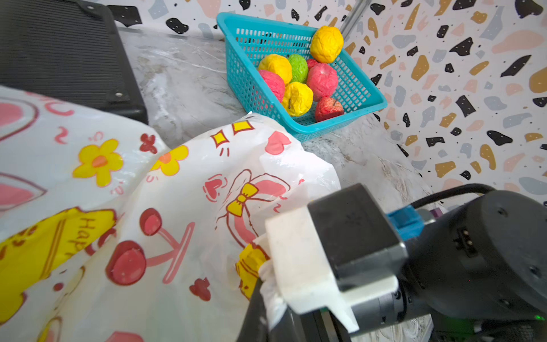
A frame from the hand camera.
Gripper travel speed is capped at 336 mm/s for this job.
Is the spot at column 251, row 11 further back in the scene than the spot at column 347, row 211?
Yes
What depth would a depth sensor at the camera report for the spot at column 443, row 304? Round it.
I'd say 11 cm.
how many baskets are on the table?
There is one basket.
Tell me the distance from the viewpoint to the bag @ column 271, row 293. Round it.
Its depth is about 7 cm.
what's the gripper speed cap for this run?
336 mm/s
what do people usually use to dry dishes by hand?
A dish towel
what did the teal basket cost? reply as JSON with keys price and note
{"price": null, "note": "can't tell the price from a photo"}
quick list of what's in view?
A teal basket of colorful balls, a white plastic bag with a cartoon print, a black case-like object, a marble-look surface, a terrazzo-pattern backdrop and part of the robot gripper.
